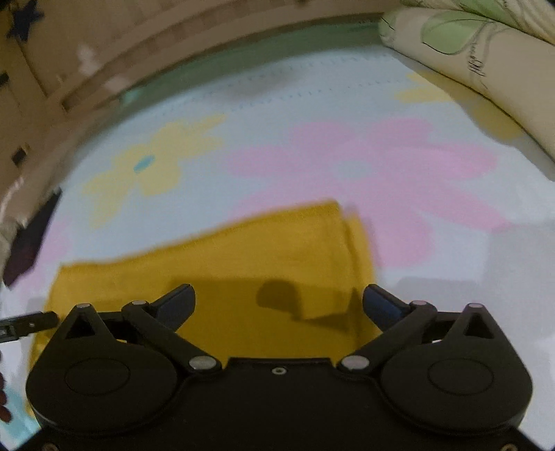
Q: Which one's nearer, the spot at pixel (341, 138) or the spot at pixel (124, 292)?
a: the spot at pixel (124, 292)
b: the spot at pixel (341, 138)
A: a: the spot at pixel (124, 292)
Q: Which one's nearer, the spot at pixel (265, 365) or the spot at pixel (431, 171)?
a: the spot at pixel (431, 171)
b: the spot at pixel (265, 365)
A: b: the spot at pixel (265, 365)
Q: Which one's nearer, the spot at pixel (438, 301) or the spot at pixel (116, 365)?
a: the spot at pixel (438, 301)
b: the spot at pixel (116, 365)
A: b: the spot at pixel (116, 365)
